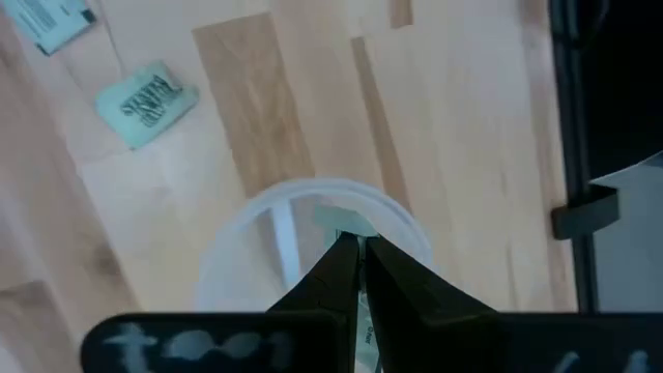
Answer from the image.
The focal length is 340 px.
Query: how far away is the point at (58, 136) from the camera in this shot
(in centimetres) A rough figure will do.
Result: 19 centimeters
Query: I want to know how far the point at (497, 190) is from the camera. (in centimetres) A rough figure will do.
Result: 25 centimeters
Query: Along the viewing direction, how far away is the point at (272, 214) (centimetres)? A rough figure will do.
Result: 22 centimeters
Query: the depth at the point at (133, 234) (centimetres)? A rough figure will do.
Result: 21 centimeters
